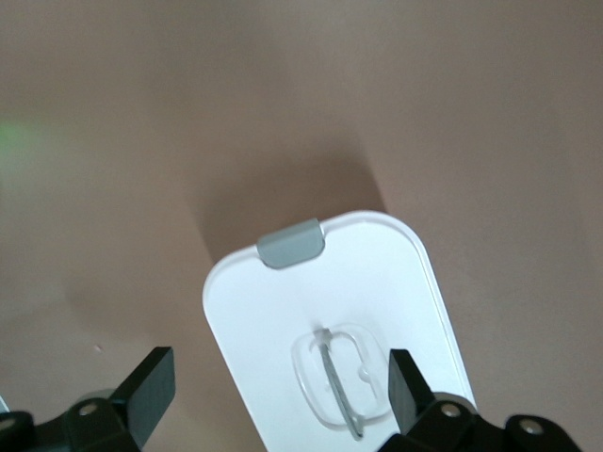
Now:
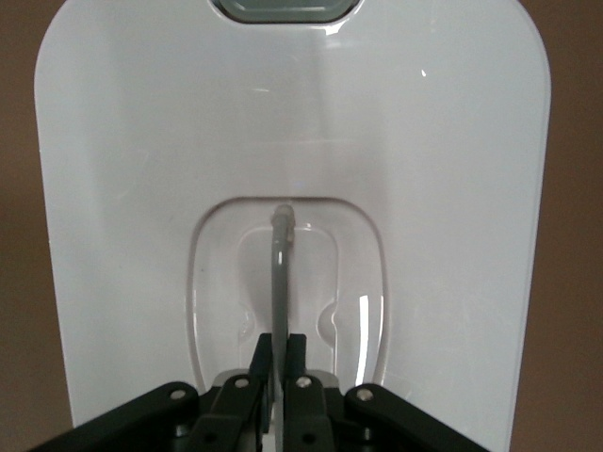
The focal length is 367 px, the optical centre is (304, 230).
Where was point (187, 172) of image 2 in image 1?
out of view
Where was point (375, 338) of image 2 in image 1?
out of view
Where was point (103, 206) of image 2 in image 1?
out of view
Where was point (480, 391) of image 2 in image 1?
out of view
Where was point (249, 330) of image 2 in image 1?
out of view
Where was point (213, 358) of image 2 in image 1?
out of view
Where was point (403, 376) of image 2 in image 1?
out of view
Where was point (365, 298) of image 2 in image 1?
out of view
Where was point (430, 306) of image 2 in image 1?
out of view
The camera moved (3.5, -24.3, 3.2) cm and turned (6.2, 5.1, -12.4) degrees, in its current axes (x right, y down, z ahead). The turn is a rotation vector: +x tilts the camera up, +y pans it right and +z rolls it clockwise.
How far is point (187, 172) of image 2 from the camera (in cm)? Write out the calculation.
Match in image 1: out of view, so can't triangulate
Estimated depth ≈ 16.2 cm
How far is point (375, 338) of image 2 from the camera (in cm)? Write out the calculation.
Match in image 1: out of view, so can't triangulate
Estimated depth ≈ 17.6 cm
